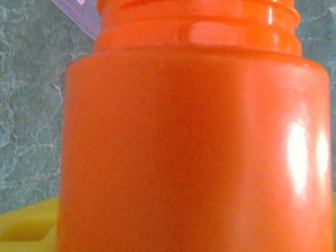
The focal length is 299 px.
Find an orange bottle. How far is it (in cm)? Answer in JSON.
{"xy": [195, 131], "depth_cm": 4.9}
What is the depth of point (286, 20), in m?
0.06
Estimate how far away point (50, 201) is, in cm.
7.7
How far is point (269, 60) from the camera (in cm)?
5.3
